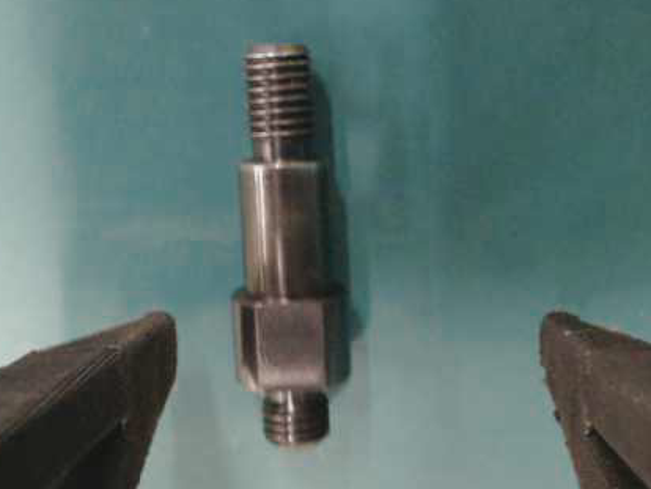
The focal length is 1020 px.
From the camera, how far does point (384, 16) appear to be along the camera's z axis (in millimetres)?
165

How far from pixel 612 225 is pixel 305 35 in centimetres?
6.1

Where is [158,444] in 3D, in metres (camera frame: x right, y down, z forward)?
(-0.030, 0.035, 0.180)

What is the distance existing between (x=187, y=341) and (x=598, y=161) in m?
0.076

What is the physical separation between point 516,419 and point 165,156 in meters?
0.077

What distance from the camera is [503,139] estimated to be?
170 mm

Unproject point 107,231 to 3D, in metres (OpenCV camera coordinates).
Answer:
(-0.036, -0.002, 0.171)

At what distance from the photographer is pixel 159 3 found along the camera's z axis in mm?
163

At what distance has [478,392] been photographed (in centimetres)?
18.0

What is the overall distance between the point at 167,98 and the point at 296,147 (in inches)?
0.89

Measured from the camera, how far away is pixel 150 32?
0.538ft

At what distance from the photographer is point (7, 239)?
0.560 ft

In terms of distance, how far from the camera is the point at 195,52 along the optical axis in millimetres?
165

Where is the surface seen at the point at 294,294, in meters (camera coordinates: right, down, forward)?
(-0.005, 0.008, 0.163)

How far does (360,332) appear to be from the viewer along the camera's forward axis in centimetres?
17.7

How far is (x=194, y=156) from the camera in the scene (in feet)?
0.554

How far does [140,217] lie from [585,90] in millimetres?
76
